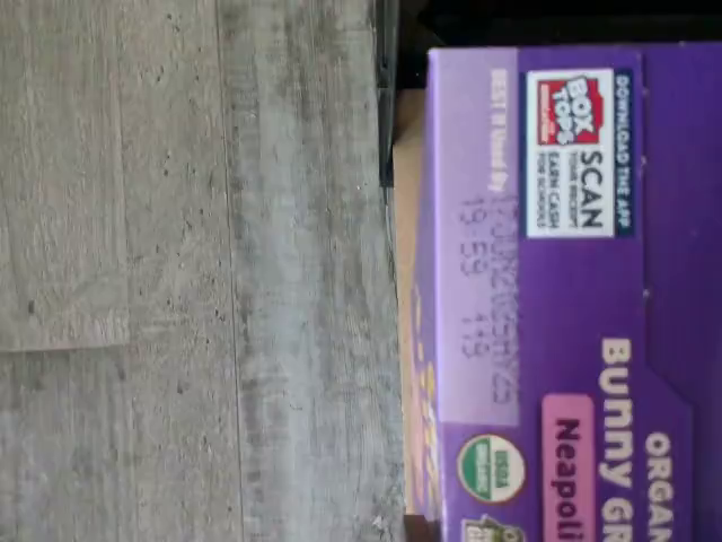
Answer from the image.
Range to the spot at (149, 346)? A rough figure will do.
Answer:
Roughly 374 mm
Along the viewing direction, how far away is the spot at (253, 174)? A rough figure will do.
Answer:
Roughly 377 mm
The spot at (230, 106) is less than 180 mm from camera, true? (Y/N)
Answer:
N
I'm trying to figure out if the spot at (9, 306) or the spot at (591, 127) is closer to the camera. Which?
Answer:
The spot at (591, 127)
